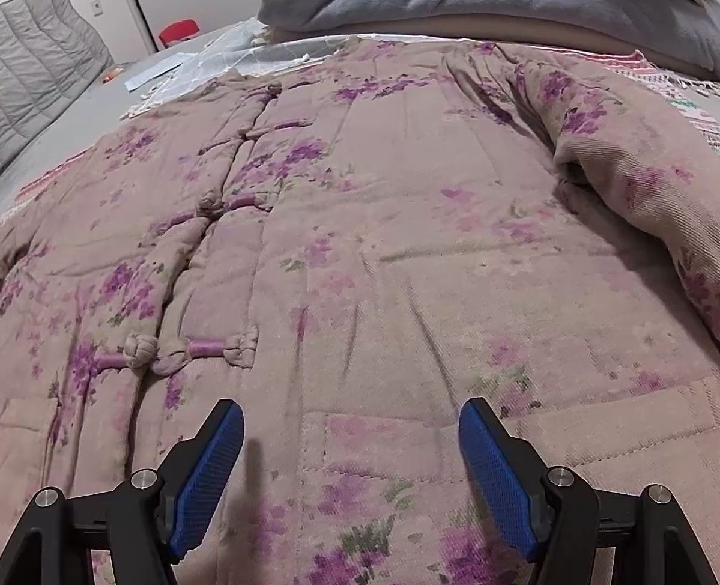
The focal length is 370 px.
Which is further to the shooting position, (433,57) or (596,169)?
(433,57)

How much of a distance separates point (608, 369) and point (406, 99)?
0.241m

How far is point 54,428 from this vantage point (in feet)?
0.420

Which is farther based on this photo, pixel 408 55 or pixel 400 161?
pixel 408 55

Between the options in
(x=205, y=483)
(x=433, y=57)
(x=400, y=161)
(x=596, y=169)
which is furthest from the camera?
(x=433, y=57)

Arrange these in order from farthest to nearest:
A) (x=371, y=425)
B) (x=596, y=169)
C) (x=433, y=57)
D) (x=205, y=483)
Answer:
(x=433, y=57) → (x=596, y=169) → (x=371, y=425) → (x=205, y=483)

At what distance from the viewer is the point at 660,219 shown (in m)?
0.112

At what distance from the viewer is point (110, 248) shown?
213mm

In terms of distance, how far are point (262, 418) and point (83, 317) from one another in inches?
5.53

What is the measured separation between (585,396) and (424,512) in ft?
0.207

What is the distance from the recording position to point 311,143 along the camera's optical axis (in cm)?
24.3

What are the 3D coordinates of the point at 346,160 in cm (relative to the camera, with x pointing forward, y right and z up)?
(21.8, -0.8, 8.2)

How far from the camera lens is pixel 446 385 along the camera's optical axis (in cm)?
11.5

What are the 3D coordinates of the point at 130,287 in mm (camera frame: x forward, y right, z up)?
(178, -129, 3)

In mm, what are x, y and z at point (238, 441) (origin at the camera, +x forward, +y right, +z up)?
(102, -37, -46)

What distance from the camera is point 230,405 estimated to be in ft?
0.336

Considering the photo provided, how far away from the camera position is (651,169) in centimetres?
11.3

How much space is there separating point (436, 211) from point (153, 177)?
24.3cm

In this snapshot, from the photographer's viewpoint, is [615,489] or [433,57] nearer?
[615,489]

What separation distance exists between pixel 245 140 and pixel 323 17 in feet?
1.158

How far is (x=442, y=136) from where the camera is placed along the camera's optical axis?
21.8 centimetres

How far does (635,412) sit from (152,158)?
0.394 m

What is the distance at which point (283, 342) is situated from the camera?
5.59 inches
